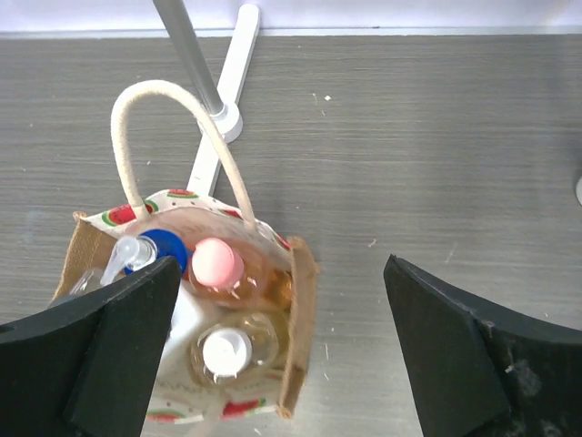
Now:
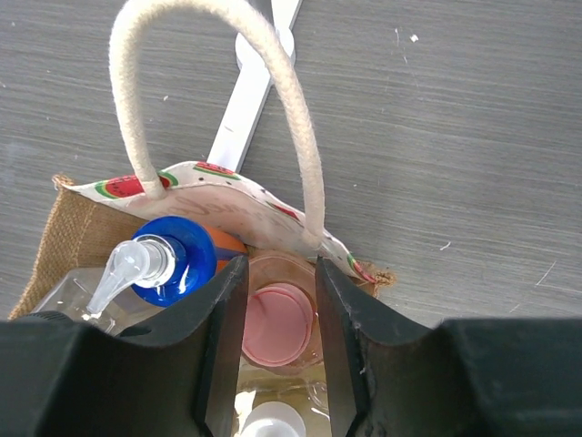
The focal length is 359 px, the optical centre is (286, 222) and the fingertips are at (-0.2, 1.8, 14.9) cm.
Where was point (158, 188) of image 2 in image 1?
[145, 212]
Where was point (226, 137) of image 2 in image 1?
[195, 184]
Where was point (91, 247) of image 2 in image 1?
[99, 263]
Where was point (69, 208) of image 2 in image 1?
[84, 234]
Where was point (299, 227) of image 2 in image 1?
[242, 224]
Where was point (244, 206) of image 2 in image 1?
[208, 223]
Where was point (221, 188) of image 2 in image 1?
[189, 210]
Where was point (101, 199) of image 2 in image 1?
[105, 228]
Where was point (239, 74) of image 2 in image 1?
[201, 138]
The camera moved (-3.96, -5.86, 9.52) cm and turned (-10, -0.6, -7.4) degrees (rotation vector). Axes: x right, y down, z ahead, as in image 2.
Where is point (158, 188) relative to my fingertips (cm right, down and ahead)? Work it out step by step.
In image 1: (145, 212)
Lens distortion: small
With the camera's turn undone = (145, 212) rotated by (10, 0.6, 7.4) degrees = (152, 130)
Parallax in y = 130 - 188 = -58 px
Pixels from centre = 130 - 222 = -92 px
Depth = (focal length * move down - pixels from centre * move ahead) / parallax = (359 * (-5.86) - (-92) * 9.52) / (-58) = (-2103.74 - (-875.84)) / (-58) = -1227.9 / (-58) = 21.2 cm
Right of the camera = (x - centre x) * depth / focal length = (158 - 286) * 21.2 / 359 = -7.6 cm
Down from the camera = (y - centre y) * depth / focal length = (188 - 222) * 21.2 / 359 = -2.0 cm
From the fingertips = (right, down, depth) - fingertips = (-7.6, -2.0, 21.2) - (-0.2, 1.8, 14.9) = (-7.4, -3.8, 6.3) cm
Between the fingers? no
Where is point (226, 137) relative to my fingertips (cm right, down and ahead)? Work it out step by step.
In image 1: (195, 184)
Lens distortion: small
With the camera's turn undone = (195, 184) rotated by (10, 0.6, 7.4) degrees = (206, 107)
Parallax in y = 107 - 137 = -30 px
Pixels from centre = 107 - 222 = -115 px
Depth = (focal length * move down - pixels from centre * move ahead) / parallax = (359 * (-5.86) - (-115) * 9.52) / (-30) = (-2103.74 - (-1094.8)) / (-30) = -1008.94 / (-30) = 33.6 cm
Right of the camera = (x - centre x) * depth / focal length = (226 - 286) * 33.6 / 359 = -5.6 cm
Down from the camera = (y - centre y) * depth / focal length = (137 - 222) * 33.6 / 359 = -8.0 cm
From the fingertips = (right, down, depth) - fingertips = (-5.6, -8.0, 33.6) - (-0.2, 1.8, 14.9) = (-5.4, -9.8, 18.7) cm
Between the fingers? no
